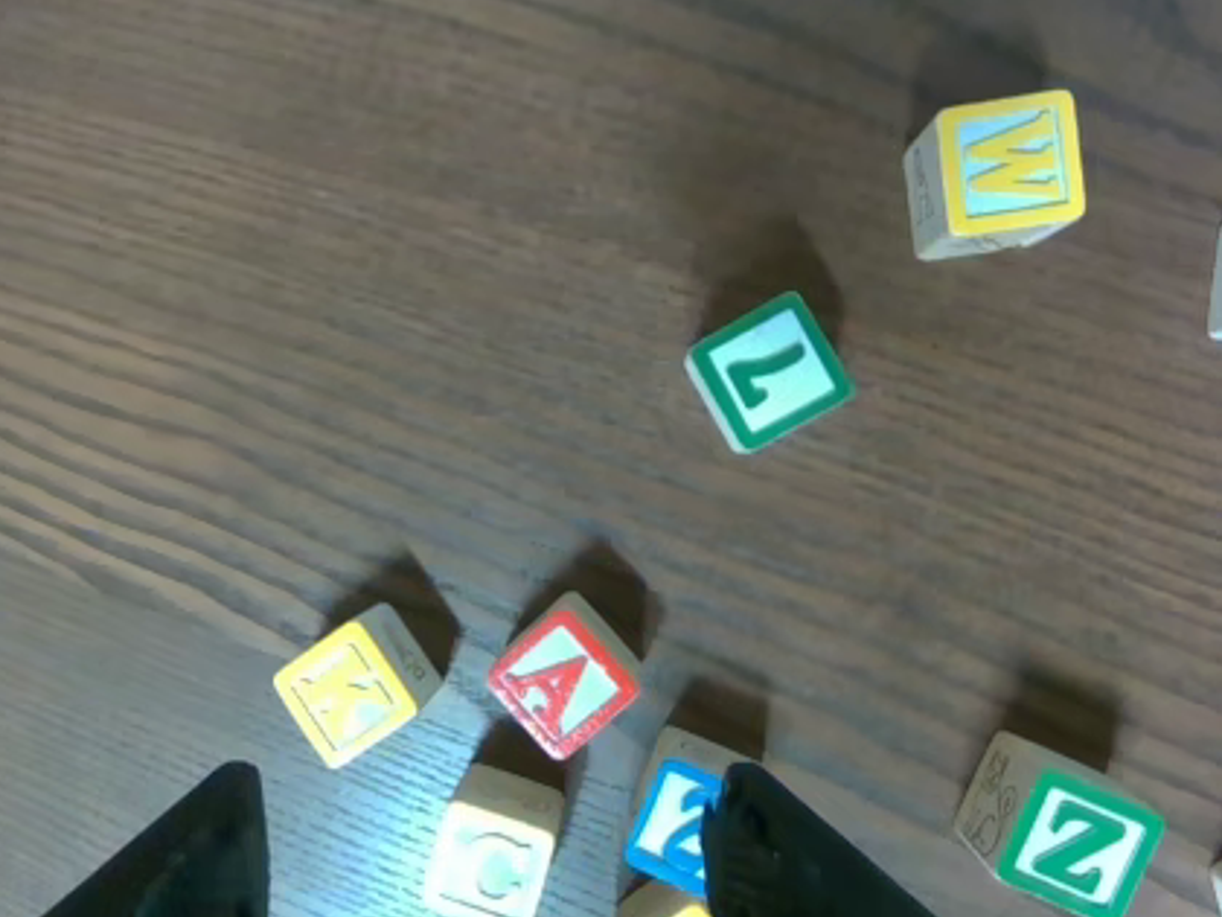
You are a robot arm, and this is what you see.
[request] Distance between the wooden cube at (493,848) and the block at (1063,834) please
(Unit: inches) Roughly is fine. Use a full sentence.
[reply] In the real scene, the wooden cube at (493,848) and the block at (1063,834) are separated by 5 inches, point to point.
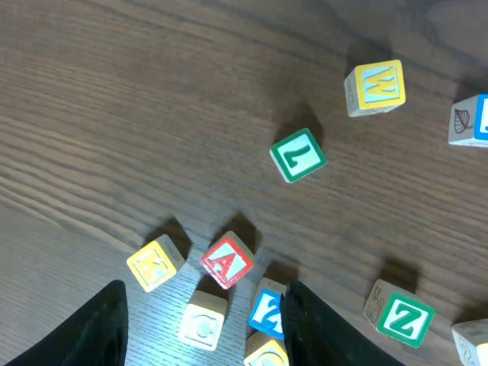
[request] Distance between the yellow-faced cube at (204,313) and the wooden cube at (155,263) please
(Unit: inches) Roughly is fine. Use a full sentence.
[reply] In the real scene, the yellow-faced cube at (204,313) and the wooden cube at (155,263) are separated by 2 inches, point to point.
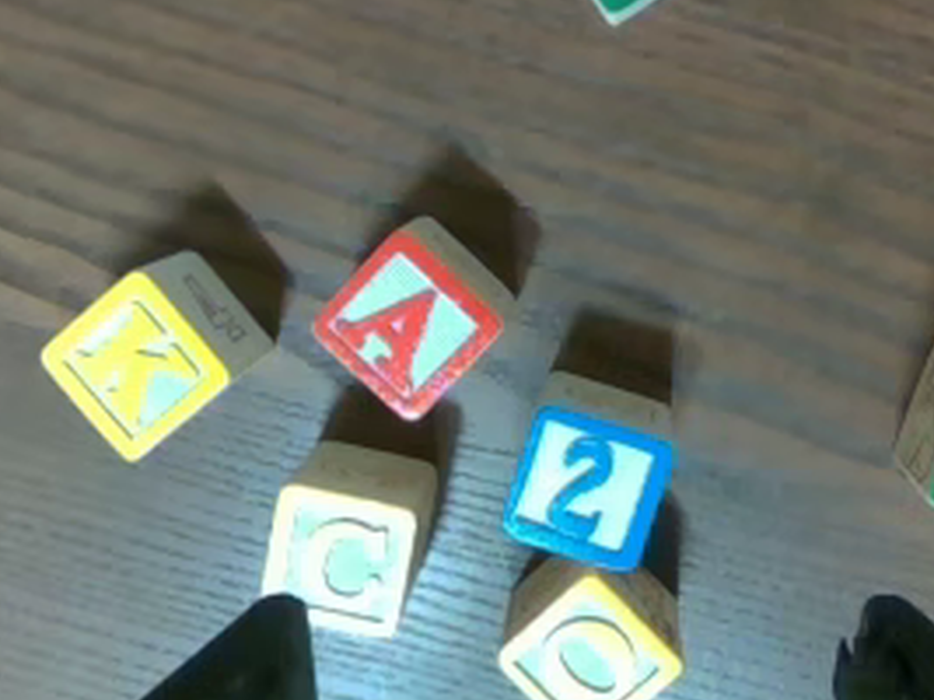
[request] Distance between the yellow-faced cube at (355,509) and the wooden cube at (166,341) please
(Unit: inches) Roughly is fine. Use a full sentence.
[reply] In the real scene, the yellow-faced cube at (355,509) and the wooden cube at (166,341) are separated by 2 inches, point to point.
